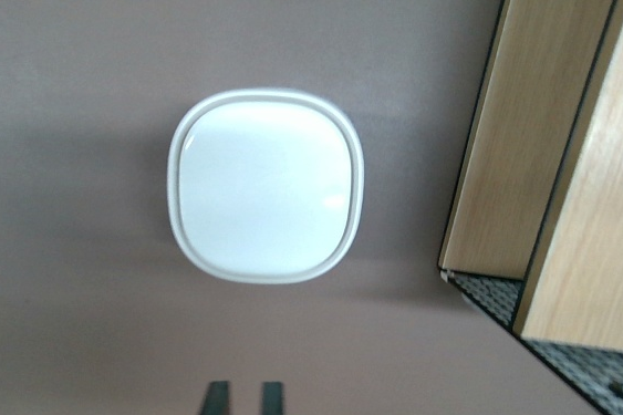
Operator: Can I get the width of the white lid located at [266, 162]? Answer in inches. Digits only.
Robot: 5.2
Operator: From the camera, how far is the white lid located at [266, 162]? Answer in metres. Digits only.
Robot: 0.283
